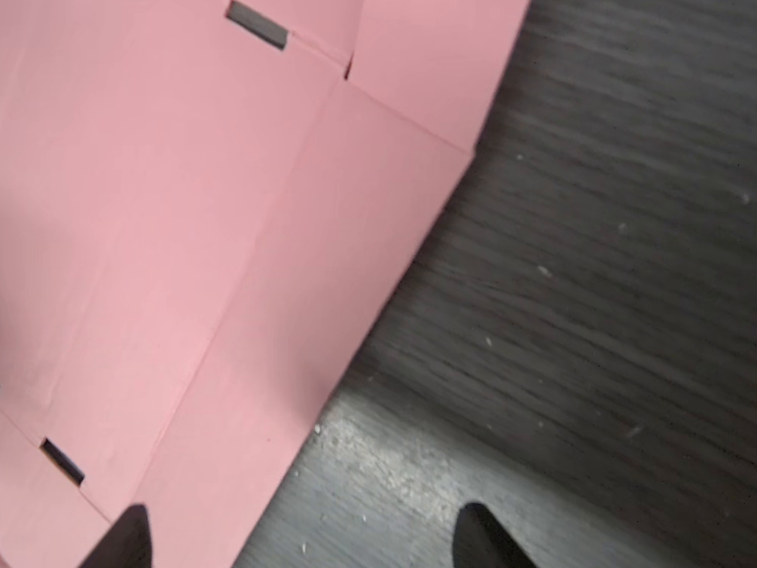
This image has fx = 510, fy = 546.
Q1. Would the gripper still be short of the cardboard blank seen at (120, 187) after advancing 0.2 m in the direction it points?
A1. no

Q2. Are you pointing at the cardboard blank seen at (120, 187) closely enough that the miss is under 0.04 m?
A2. no

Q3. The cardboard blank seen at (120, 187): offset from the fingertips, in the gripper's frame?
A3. 0.051 m to the left, 0.035 m up and 0.075 m forward

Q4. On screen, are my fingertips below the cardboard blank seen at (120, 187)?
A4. yes

